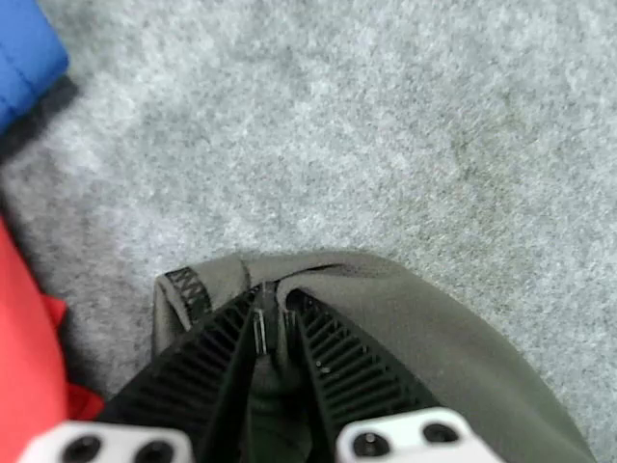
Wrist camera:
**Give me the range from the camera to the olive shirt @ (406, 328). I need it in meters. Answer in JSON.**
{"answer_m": 0.129}

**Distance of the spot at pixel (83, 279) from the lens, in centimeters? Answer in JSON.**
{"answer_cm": 11.6}

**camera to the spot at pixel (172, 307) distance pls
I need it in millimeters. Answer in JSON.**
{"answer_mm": 117}

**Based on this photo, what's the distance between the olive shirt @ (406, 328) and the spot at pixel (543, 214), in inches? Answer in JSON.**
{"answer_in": 2.3}

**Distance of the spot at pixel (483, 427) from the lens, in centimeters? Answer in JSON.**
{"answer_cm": 13.4}

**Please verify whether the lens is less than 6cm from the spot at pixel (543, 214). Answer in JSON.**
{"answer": false}

